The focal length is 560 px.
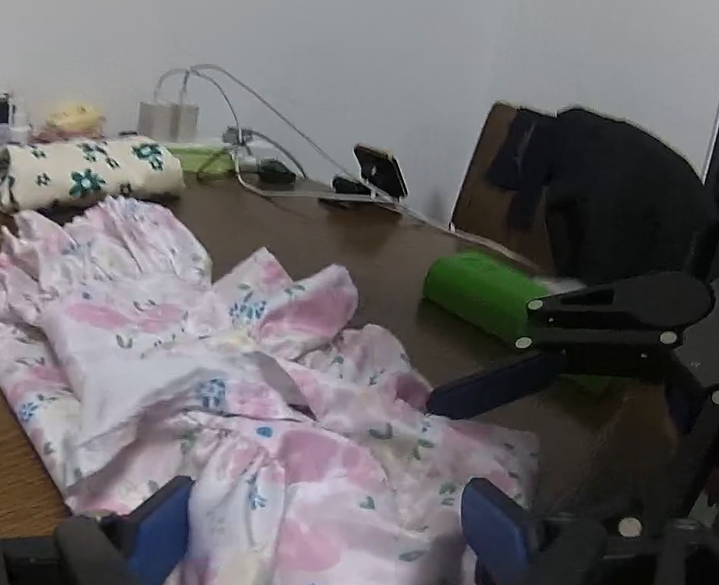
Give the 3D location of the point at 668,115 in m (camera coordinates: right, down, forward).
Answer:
(0.666, -0.397, 1.048)

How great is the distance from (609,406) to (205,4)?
0.780 meters

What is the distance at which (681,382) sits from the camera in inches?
7.41

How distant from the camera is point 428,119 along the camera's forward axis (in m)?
1.215

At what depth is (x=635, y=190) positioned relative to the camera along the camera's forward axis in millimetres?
819

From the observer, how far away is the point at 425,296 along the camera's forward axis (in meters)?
0.416

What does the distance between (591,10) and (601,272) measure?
0.693 m

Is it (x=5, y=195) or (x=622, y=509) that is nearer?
(x=622, y=509)

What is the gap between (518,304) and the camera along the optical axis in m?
0.371

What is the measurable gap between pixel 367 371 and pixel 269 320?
1.74 inches

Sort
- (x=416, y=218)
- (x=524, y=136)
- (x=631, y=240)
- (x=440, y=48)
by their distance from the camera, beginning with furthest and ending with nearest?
(x=440, y=48)
(x=524, y=136)
(x=631, y=240)
(x=416, y=218)

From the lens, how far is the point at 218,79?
2.728 ft

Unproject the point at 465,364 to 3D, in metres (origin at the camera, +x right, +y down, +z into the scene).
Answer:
(0.064, 0.043, 0.334)

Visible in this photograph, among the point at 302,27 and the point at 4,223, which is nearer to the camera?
the point at 4,223

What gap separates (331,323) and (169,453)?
92 millimetres

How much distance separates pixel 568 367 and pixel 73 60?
73.3 centimetres

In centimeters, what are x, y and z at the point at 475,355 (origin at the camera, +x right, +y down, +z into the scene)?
(7.4, 3.9, 34.9)

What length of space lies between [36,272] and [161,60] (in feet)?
1.986

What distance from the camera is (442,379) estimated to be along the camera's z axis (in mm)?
308

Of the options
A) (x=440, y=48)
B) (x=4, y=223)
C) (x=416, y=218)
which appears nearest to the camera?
(x=4, y=223)

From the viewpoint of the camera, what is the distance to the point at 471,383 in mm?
224

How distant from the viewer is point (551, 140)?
37.70 inches

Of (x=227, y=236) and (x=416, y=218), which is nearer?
(x=227, y=236)
